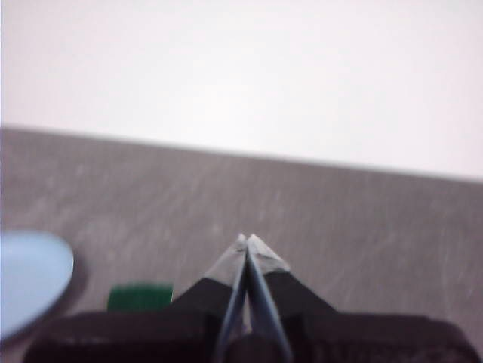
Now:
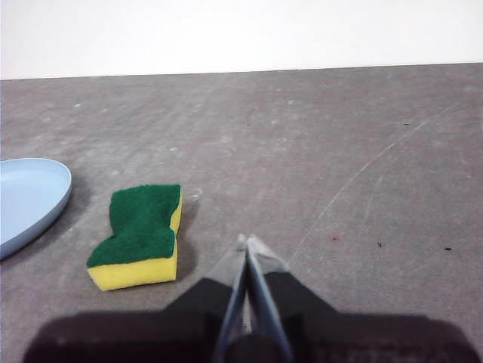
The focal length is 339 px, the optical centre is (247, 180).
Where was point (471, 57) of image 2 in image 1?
[439, 168]
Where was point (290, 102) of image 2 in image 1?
[277, 193]
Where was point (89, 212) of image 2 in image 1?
[87, 299]
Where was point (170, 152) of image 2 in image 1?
[165, 236]
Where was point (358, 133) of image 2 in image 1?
[335, 239]
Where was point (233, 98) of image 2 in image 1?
[227, 181]
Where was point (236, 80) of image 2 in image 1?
[231, 160]
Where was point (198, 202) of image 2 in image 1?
hidden
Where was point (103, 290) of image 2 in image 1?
out of view
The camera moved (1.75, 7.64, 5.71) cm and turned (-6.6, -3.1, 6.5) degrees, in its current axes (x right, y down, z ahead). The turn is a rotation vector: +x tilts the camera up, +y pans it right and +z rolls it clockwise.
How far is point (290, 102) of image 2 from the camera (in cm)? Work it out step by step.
In image 1: (277, 193)
Lens distortion: small
Without the rotation = (277, 193) rotated by (6.6, 3.1, -6.5) degrees = (295, 149)
Parallax in y = 149 - 102 = 47 px
Pixels from centre = 149 - 180 = -31 px
Depth = (focal length × move down - pixels from centre × move ahead) / parallax = (339 × 7.64 - (-31) × 5.71) / 47 = (2589.96 - (-177.01)) / 47 = 2766.97 / 47 = 58.9 cm
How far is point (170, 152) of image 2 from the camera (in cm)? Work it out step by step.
In image 1: (165, 236)
Lens distortion: small
Without the rotation = (165, 236) rotated by (6.6, 3.1, -6.5) degrees = (190, 204)
Parallax in y = 204 - 152 = 52 px
Pixels from centre = 204 - 180 = 24 px
Depth = (focal length × move down - pixels from centre × move ahead) / parallax = (339 × 7.64 - 24 × 5.71) / 52 = (2589.96 - 137.04) / 52 = 2452.92 / 52 = 47.2 cm
